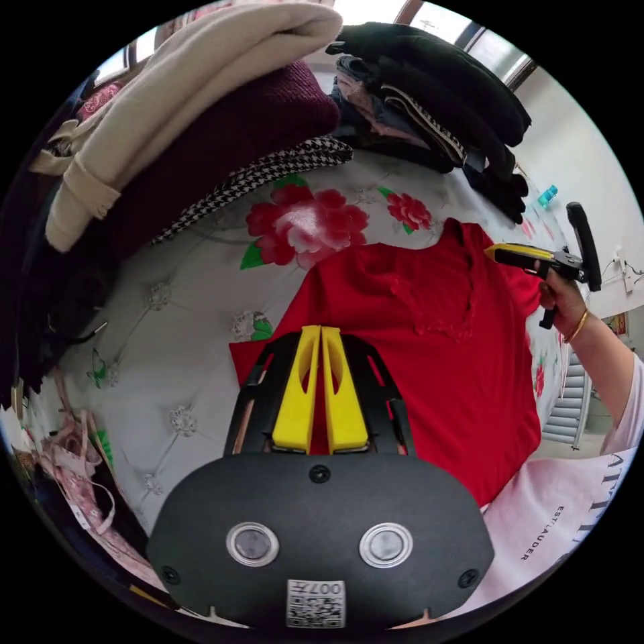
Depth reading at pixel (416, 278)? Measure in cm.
19.3cm

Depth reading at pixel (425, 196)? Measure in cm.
23.5cm

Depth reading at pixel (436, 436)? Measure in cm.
16.5cm

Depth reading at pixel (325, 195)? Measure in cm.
20.0cm

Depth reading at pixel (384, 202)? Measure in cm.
21.4cm

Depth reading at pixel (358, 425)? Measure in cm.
6.5cm

